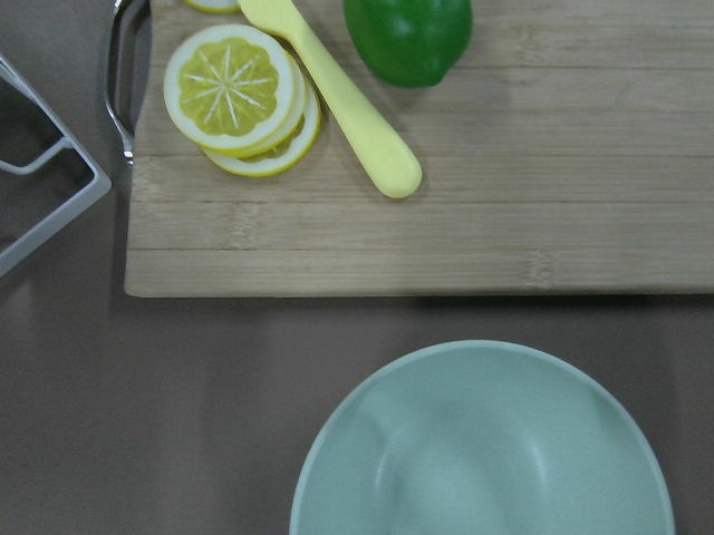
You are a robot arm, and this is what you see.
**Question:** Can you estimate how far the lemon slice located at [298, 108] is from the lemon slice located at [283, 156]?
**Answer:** The distance is about 0.022 m.

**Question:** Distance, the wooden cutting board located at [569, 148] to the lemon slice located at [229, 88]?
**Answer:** Approximately 0.160 m.

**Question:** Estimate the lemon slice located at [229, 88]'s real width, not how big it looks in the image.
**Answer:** Close to 0.059 m.

